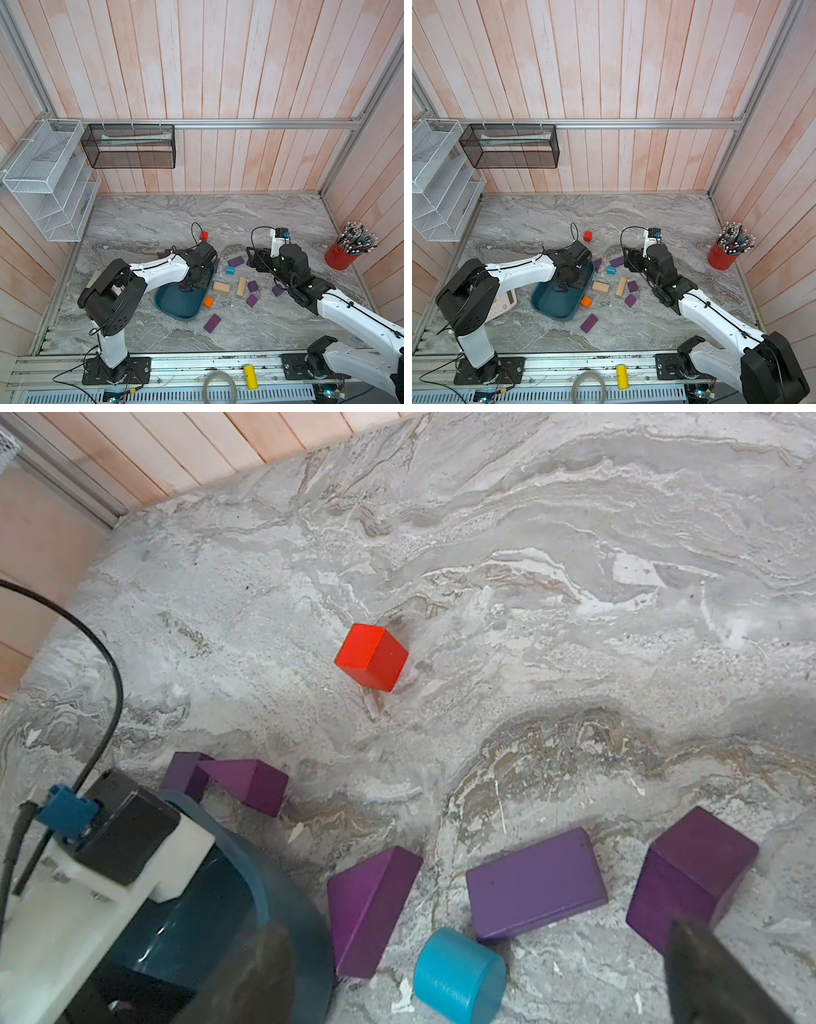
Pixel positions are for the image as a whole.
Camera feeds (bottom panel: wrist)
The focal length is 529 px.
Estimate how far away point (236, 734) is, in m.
0.40
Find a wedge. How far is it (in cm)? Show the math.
Position in the image: (371, 903)
Edges: (327, 893), (397, 923)
Size in pixels = √((397 − 327)² + (923 − 893)²) = 76 px
Physical size ≈ 3.7 cm
Distance = focal length × physical size / size in pixels = 529 × 3.7 / 76 = 25.8 cm
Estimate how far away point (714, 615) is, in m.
0.28
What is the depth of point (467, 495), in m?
0.42
